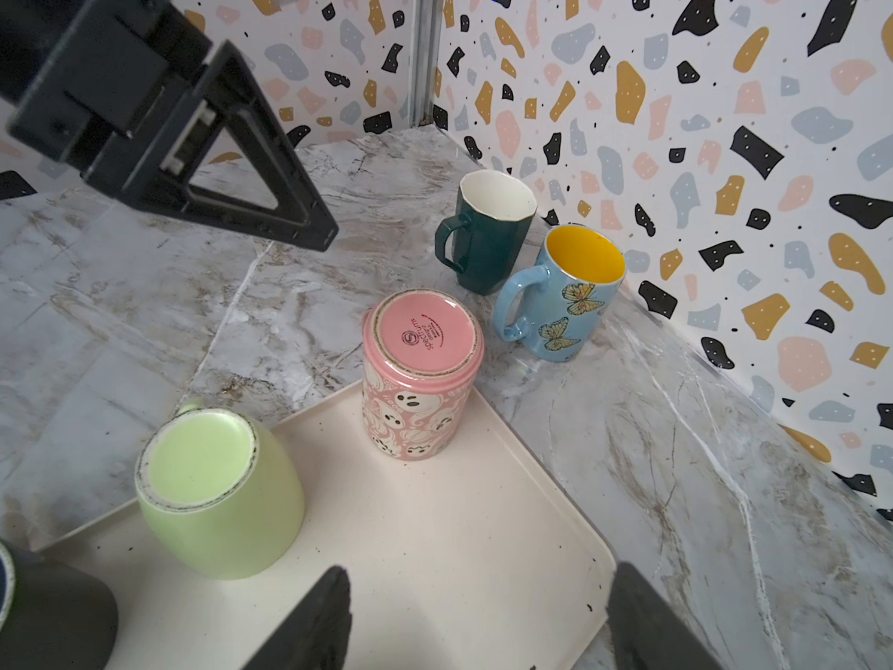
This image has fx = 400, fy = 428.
[request] If a person carried the pale green mug seen at (216, 480) to the cream plastic tray seen at (475, 562), would they be moving it farther from the camera or closer to the camera?
[reply] Farther.
[request] To line up with the pale green mug seen at (216, 480), does the gripper go right or left?
[reply] Left.
[request] How far should the dark green mug seen at (487, 225) move left/right, up/down and forward/back, in the camera's frame, to reach where the blue butterfly mug seen at (571, 282) is? (Unit: m)
[reply] Right: 0.076 metres, then down: 0.060 metres, then back: 0.038 metres.
[request] Which way must the cream plastic tray seen at (475, 562) move to reach the pale green mug seen at (216, 480), left or right?
[reply] Left.
